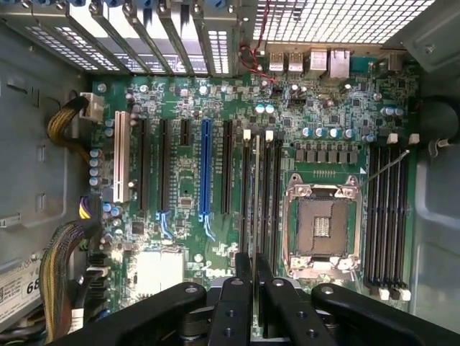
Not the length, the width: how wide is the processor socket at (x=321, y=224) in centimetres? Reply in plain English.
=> It's about 7.7 cm across.
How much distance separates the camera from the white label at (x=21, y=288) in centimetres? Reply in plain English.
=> Its depth is about 20.5 cm.
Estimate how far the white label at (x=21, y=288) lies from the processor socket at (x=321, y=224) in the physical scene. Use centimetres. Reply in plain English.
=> Approximately 25.6 cm.
